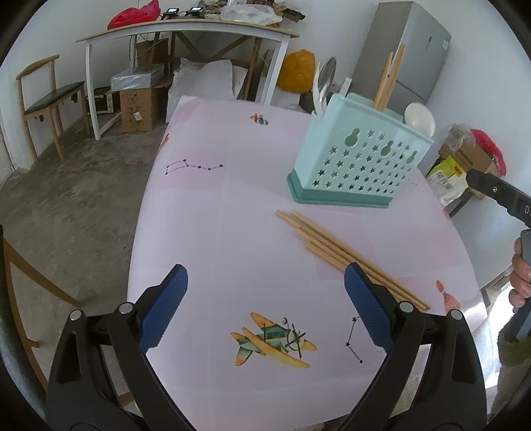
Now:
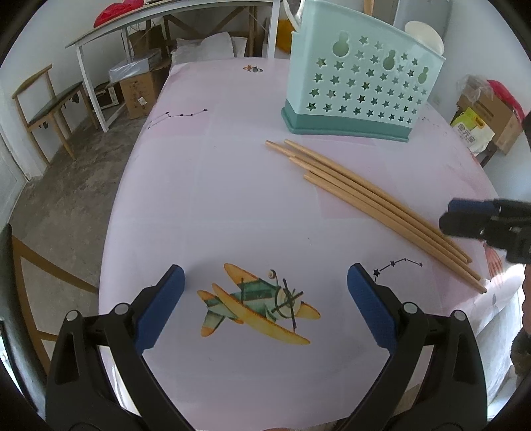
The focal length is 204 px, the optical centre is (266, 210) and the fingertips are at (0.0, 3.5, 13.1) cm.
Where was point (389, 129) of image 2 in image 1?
[373, 199]
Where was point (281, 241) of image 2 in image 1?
[290, 297]
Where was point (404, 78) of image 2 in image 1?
[394, 161]
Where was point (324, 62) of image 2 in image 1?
[335, 150]
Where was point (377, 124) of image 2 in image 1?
[364, 196]
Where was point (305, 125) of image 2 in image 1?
[307, 197]
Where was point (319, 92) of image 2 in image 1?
[324, 173]
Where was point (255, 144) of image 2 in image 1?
[265, 211]
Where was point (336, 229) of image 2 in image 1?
[328, 288]
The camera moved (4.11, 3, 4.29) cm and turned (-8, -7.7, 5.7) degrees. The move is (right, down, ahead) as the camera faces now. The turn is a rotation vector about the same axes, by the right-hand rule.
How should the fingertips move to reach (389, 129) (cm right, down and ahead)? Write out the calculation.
In image 1: (373, 199)
Lens distortion: too large to triangulate
Estimated depth: about 20.9 cm
Right of the camera: about 15.5 cm
Down from the camera: about -10.3 cm
Offset = (right, down, depth) - fingertips = (15.5, -10.3, 20.9) - (0.0, 3.5, 13.1) = (15.5, -13.8, 7.8) cm
If I closed now, would that point be between the fingertips? no
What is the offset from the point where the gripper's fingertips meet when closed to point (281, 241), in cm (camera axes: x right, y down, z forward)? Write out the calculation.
In image 1: (290, 297)
Lens distortion: small
Corrected for the turn = (290, 297) rotated by (8, 7.7, -5.7) degrees = (324, 263)
Parallax in x = 324 - 281 = 43 px
Pixels from centre = 324 - 266 = 58 px
Depth = (focal length * move right - pixels from centre * move ahead) / parallax = (204 * 4.11 - 58 * 4.29) / 43 = (838.44 - 248.82) / 43 = 589.62 / 43 = 13.7 cm
Right of the camera = (x - centre x) * depth / focal length = (281 - 266) * 13.7 / 204 = 1.0 cm
Down from the camera = (y - centre y) * depth / focal length = (241 - 210) * 13.7 / 204 = 2.1 cm
Offset = (right, down, depth) - fingertips = (1.0, 2.1, 13.7) - (0.0, 3.5, 13.1) = (1.0, -1.4, 0.6) cm
If I closed now, would that point be between the fingertips? maybe
